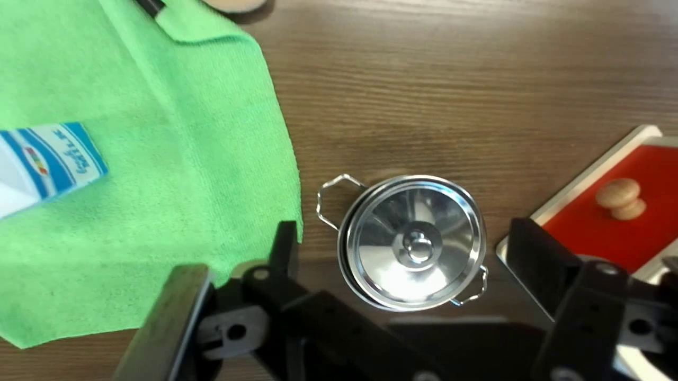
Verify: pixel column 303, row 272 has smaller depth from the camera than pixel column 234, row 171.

Yes.

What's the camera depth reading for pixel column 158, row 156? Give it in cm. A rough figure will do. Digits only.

27

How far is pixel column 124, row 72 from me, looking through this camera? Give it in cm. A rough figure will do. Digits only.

26

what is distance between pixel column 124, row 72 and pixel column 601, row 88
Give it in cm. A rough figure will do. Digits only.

34

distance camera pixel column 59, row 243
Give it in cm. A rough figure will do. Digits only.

28

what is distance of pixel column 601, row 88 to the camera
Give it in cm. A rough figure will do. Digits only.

29

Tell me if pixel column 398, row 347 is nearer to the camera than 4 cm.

No.

